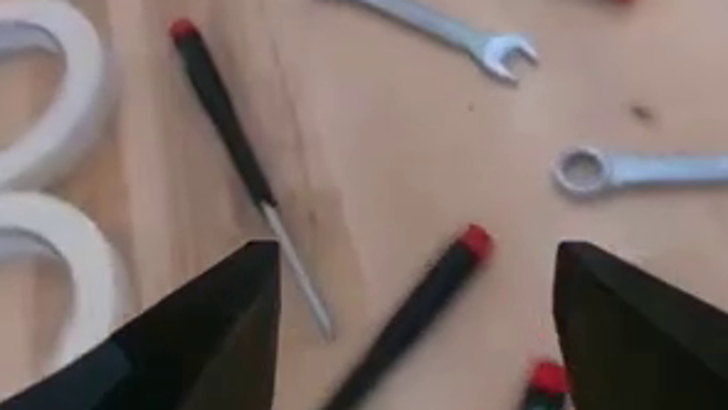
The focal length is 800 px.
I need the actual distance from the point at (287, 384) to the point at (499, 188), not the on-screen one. 11.2 centimetres
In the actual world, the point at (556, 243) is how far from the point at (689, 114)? 8.0 centimetres
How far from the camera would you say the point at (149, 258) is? 33.1 centimetres
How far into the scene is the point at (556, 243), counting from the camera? 30.9 centimetres
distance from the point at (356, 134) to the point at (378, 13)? 6.9 centimetres
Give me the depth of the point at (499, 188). 32.3 centimetres
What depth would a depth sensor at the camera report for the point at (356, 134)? 34.5 centimetres
